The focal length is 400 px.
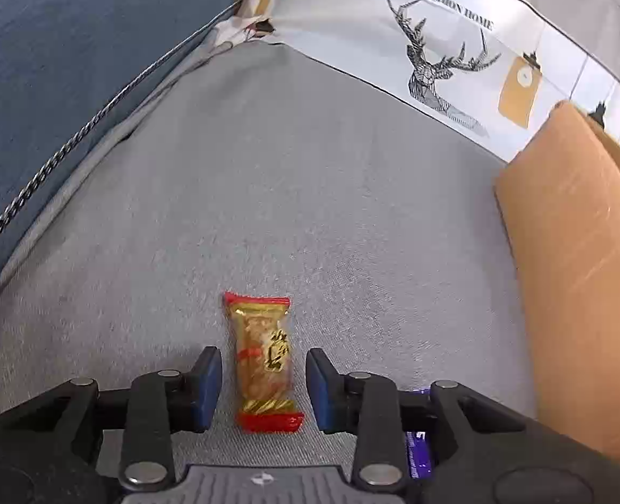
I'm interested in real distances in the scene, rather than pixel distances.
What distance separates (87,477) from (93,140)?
0.200 meters

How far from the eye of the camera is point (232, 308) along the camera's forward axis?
0.601 ft

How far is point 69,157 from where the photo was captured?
0.573ft

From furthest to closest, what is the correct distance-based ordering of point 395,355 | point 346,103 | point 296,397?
point 346,103
point 395,355
point 296,397

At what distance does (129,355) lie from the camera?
0.497 feet

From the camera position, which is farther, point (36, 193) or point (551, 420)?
point (551, 420)

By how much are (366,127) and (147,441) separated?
0.344 meters

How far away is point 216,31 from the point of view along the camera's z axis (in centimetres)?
35.6

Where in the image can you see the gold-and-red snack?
[262,363]

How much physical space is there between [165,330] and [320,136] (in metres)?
0.217

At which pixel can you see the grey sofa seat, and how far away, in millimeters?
(304, 180), 278 millimeters

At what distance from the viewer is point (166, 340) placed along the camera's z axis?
164 mm

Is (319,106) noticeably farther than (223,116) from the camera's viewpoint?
Yes

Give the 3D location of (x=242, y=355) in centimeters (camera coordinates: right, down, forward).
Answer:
(-2.8, 4.4, 16.3)

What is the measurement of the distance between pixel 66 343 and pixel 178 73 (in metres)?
0.246

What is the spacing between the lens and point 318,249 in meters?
0.241

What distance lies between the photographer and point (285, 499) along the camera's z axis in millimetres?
54

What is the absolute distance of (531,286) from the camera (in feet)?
0.955

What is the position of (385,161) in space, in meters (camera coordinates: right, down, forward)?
(0.066, -0.079, 0.338)
